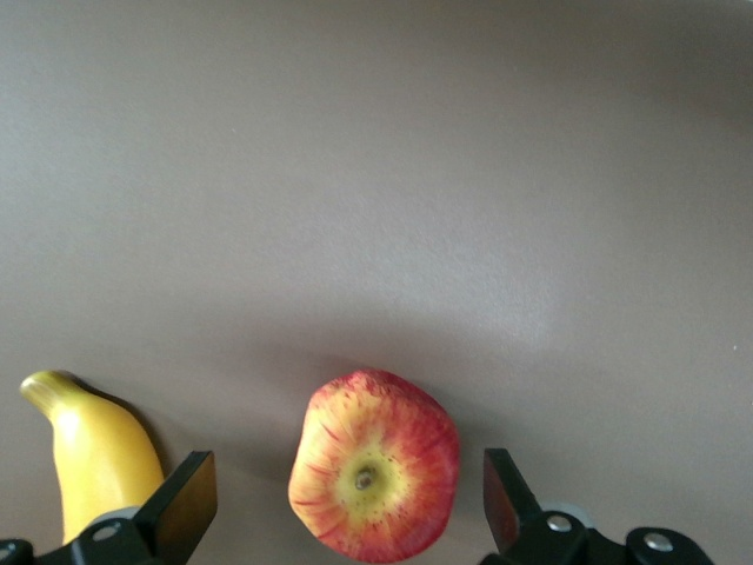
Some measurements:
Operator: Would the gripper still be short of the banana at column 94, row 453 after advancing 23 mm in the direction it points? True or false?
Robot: True
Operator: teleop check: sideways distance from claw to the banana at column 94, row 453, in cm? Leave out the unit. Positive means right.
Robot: -11.7
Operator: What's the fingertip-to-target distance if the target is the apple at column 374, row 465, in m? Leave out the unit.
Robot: 0.009
